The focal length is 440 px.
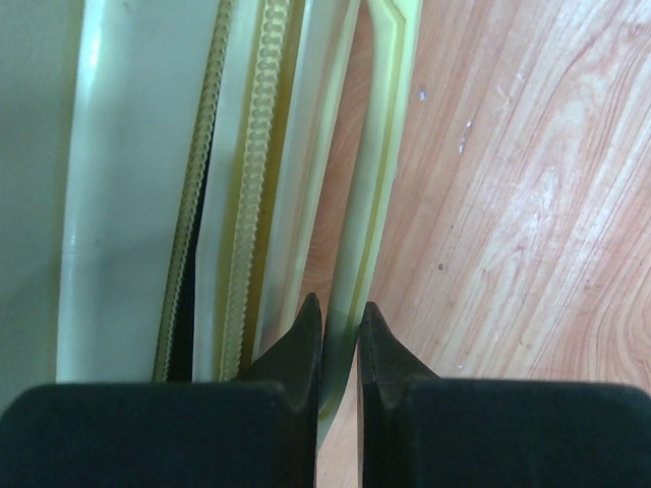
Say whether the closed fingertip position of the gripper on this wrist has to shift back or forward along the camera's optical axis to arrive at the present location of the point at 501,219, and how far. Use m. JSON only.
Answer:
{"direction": "forward", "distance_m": 0.029}

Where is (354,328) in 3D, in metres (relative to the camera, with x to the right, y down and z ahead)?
(0.008, 0.024, 0.122)

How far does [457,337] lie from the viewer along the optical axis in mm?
198

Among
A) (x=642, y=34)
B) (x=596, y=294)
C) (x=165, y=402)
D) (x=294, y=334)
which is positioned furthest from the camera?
(x=596, y=294)

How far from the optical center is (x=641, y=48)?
14.8cm

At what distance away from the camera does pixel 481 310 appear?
0.19m

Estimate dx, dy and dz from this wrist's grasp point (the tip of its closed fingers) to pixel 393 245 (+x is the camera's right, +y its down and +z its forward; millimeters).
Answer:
(22, -19, 44)

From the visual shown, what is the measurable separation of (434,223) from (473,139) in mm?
37

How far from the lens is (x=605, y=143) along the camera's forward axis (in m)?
0.16

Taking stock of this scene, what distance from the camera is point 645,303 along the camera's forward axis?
17.4 centimetres

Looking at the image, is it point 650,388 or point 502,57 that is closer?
point 502,57

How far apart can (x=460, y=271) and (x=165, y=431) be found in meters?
0.17

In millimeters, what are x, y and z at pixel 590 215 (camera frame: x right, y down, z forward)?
(106, -12, 169)

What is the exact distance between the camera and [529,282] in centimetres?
18.3

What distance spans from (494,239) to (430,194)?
0.03 metres

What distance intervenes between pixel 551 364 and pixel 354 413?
0.10 metres

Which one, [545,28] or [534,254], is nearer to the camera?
[545,28]

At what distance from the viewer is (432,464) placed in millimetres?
31

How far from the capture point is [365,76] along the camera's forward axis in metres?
0.17

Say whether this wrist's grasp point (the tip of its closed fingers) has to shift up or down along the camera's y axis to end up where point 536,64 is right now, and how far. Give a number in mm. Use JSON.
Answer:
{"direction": "up", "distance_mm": 87}

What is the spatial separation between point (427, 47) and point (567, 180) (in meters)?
0.07

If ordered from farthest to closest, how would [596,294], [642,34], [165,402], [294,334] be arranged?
1. [596,294]
2. [642,34]
3. [294,334]
4. [165,402]

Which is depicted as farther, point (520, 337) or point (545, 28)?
point (520, 337)

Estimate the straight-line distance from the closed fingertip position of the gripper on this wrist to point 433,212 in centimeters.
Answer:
6.1

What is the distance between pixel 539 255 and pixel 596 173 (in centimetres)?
3.9

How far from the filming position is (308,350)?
0.10 metres

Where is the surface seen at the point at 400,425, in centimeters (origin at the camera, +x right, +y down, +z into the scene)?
(0.7, 1.6, 3.9)
